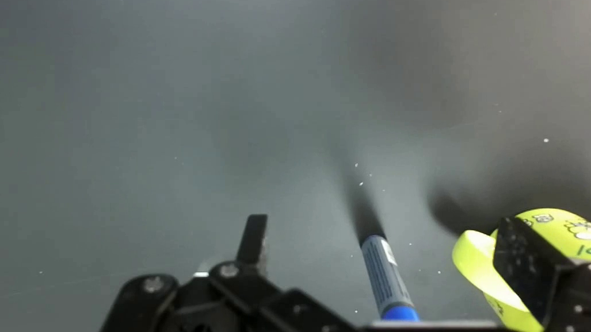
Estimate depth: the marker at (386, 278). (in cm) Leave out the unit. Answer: 22.6
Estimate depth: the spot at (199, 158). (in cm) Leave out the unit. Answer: 28.1
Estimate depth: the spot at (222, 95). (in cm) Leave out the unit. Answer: 27.1
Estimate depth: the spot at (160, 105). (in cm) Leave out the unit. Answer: 27.4
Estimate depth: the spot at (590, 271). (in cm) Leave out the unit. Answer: 11.2
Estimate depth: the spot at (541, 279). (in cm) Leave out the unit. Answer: 12.7
